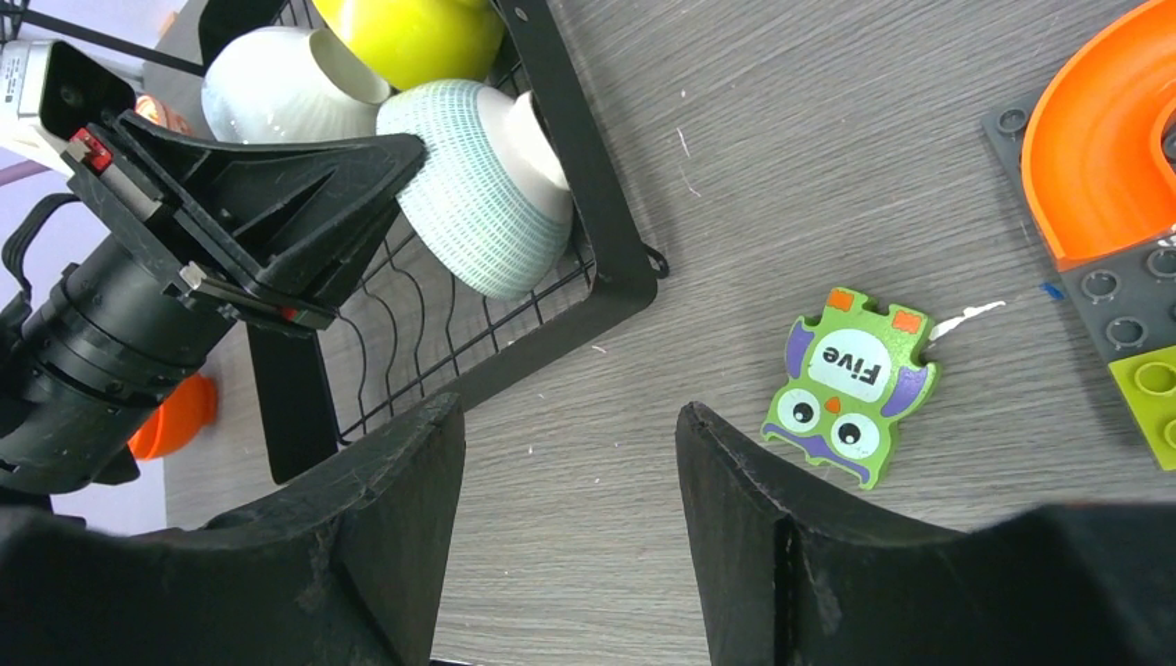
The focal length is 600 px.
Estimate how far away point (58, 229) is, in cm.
72.8
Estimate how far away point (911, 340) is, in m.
0.217
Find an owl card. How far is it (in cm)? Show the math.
Pixel: (859, 385)
Edges: (786, 349), (913, 411)
Apparent span = √((913 - 786)² + (411 - 349)²) = 141 px
Real span ≈ 5.1 cm
Distance from the camera = focal length × real span / apparent span = 600 × 5.1 / 141 = 21.7 cm
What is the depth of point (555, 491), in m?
0.341
